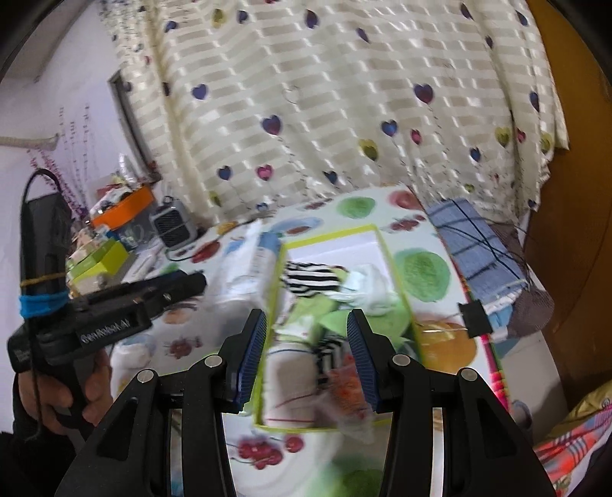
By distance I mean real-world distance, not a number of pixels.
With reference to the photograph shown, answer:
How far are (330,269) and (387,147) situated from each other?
1.602 feet

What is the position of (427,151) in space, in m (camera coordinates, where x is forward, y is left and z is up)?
(0.578, -0.364, 0.310)

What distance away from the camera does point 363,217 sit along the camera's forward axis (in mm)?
441

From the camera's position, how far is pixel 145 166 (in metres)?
0.748

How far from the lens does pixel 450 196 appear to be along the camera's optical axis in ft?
2.104

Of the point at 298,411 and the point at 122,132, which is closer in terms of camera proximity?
the point at 298,411

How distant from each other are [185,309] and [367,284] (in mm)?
319

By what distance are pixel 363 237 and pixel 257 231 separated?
164 mm

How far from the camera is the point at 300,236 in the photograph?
17.92 inches

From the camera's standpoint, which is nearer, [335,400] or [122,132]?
[335,400]

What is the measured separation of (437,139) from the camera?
0.555 m

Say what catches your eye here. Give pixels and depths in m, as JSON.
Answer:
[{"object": "lime-rimmed white tray", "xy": [383, 245], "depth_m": 0.311}]

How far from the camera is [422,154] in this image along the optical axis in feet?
1.914

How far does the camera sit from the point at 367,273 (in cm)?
24.7

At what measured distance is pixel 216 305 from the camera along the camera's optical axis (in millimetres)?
269

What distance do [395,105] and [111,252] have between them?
3.275ft

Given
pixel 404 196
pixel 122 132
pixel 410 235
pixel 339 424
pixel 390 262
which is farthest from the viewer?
pixel 122 132

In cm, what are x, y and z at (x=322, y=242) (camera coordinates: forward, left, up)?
(37.5, -2.8, 2.3)
